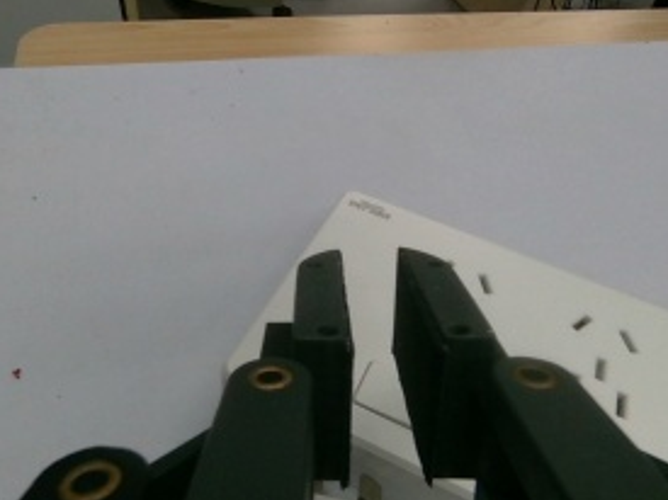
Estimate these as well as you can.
Which is nearer to us in this shot, the surface at 375,260 or the surface at 23,20?
surface at 375,260
From this vantage point, how far off is the surface at 637,91? (Unit: cm) Leave out the unit.
32.3
I'm trying to tell which is farther from the camera, the surface at 115,120 or the power strip at 579,338.
surface at 115,120
Estimate depth: the surface at 10,202. (Unit: cm) Leave out the unit.
19.8
In terms of distance to the camera, which is greater: the surface at 183,406 or the surface at 190,214?
surface at 190,214
